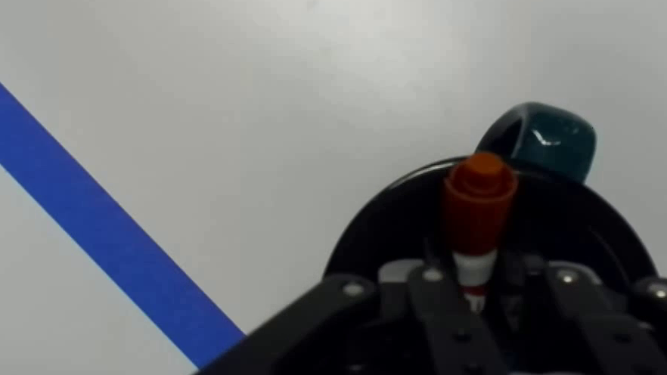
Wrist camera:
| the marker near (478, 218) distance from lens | 5.8 in |
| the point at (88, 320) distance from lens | 9.4 in |
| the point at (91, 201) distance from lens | 9.6 in |
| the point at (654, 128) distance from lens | 9.9 in |
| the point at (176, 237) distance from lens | 9.6 in |
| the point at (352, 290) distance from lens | 4.6 in |
